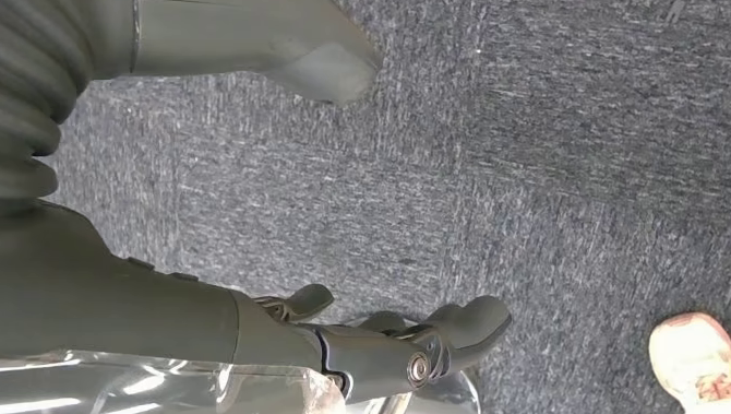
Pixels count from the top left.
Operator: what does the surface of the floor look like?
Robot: it's grey with lots of short, streaky flecks in lighter and darker shades.
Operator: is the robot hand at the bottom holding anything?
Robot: it seems to have a clear, shiny object at or just behind its fingers, but it's hard to tell if it's gripping it.
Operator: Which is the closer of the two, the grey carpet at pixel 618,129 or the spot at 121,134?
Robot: the grey carpet at pixel 618,129
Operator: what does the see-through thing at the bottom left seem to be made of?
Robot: clear plastic or glass
